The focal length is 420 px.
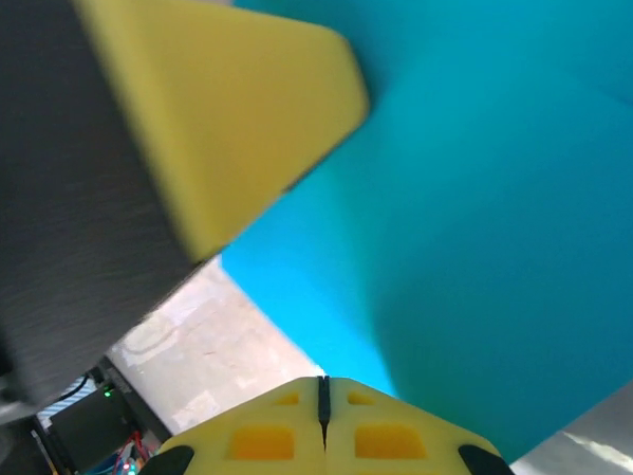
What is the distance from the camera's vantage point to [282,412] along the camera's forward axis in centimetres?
7.3

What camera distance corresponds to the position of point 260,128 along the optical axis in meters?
0.057

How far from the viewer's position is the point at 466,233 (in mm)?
69

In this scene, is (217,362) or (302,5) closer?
(302,5)

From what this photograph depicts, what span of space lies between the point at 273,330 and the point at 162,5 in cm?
10.5

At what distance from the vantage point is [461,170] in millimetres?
66

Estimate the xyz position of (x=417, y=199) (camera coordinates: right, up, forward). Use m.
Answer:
(0.018, 0.007, 0.074)

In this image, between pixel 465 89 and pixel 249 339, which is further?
pixel 249 339

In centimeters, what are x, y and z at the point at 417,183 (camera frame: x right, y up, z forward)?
(1.8, 0.9, 7.3)

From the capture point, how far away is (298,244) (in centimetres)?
10.5

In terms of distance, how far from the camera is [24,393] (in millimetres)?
63

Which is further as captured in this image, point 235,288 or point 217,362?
point 217,362

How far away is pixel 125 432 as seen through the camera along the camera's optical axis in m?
0.386

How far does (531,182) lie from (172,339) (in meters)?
0.211

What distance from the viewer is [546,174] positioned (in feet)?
0.186

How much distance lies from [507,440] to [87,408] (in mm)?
408

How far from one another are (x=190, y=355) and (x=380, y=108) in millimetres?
182

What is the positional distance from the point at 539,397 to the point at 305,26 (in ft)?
0.237

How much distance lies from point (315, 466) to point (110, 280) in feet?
0.125

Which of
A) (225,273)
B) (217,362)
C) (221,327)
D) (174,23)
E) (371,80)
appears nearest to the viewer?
(174,23)

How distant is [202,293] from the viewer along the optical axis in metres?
0.169

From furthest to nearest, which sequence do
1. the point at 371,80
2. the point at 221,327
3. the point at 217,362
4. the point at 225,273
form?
the point at 217,362 → the point at 221,327 → the point at 225,273 → the point at 371,80

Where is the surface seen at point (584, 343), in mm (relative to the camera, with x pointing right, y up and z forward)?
(40, -16, 61)
